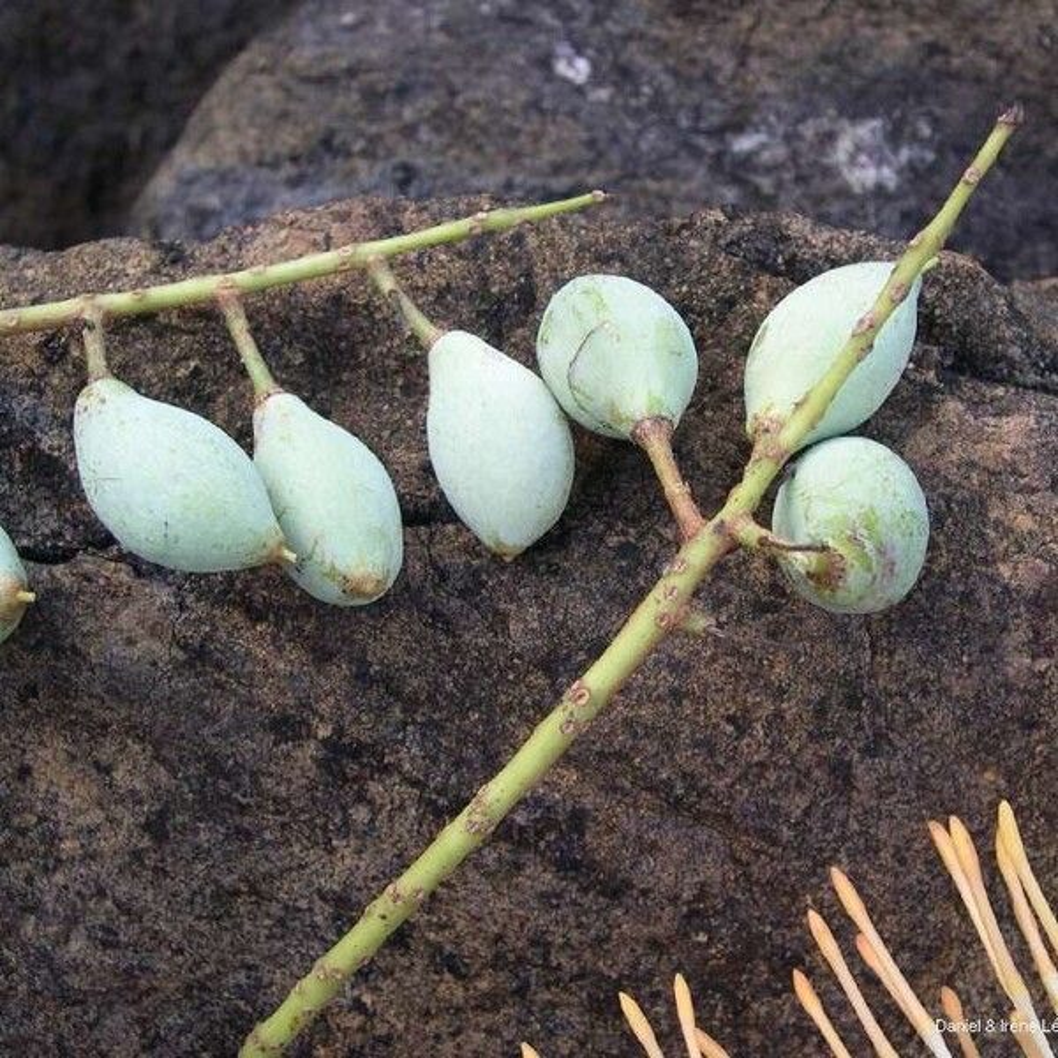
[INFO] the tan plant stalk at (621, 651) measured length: 0.192 meters
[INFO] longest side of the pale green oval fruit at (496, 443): 0.039 meters
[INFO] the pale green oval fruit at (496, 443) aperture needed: 0.024 meters
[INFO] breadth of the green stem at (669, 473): 0.004 meters
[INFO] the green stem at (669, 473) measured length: 0.021 meters
